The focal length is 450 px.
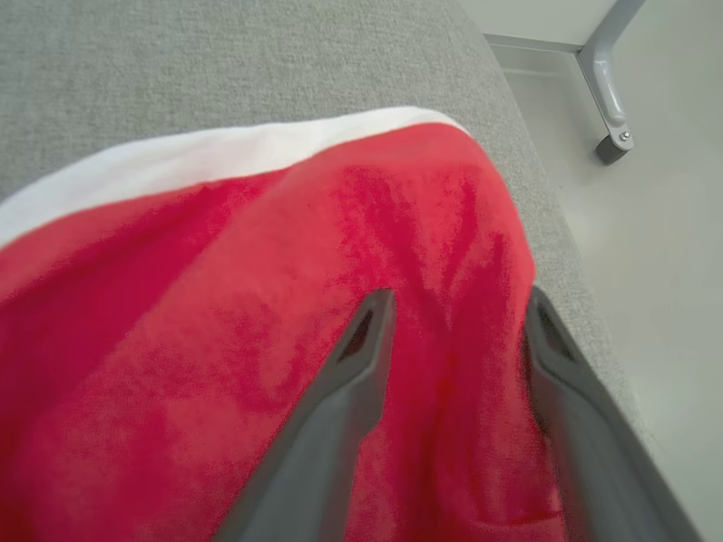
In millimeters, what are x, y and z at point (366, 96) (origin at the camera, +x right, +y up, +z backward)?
(3, 80, -205)

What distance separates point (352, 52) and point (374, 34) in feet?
0.070

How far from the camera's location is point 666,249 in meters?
0.655

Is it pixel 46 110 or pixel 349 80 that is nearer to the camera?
pixel 46 110

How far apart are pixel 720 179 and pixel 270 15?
3.019 ft

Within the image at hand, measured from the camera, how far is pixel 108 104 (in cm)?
16.9

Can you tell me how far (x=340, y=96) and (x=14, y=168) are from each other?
0.118 meters

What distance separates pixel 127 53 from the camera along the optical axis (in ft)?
0.590

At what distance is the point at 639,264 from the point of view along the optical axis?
2.027 feet

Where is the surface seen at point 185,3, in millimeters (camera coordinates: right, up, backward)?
(-74, 114, -199)

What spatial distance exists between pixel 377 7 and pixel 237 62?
0.305 ft

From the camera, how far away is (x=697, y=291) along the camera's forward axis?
0.644 m

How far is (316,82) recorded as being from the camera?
0.200 m

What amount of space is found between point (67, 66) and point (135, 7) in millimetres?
41

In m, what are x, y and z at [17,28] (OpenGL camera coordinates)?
(-0.122, 0.087, -0.173)

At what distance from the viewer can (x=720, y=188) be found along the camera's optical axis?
753 millimetres

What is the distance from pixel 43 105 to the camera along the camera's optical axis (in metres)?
0.163

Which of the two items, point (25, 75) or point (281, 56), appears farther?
point (281, 56)

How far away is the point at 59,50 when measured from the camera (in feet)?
0.570

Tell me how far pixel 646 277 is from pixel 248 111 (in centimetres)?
64.3
